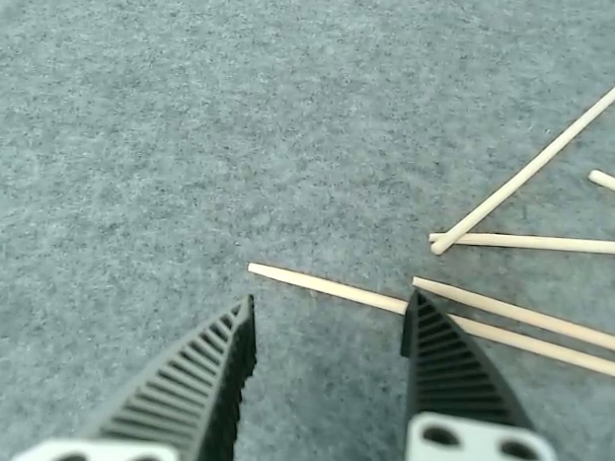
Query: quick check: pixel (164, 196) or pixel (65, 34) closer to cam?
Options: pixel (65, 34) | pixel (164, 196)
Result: pixel (164, 196)
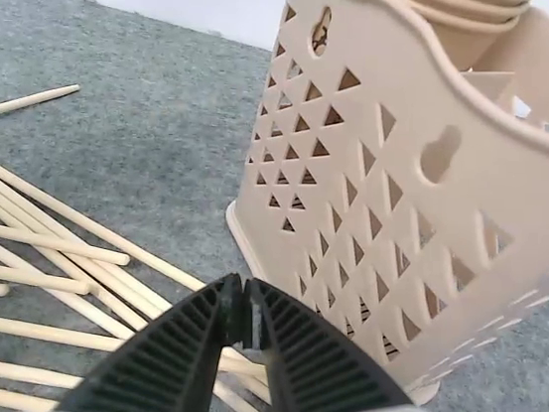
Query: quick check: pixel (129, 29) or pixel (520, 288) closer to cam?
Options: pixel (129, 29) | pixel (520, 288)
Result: pixel (520, 288)
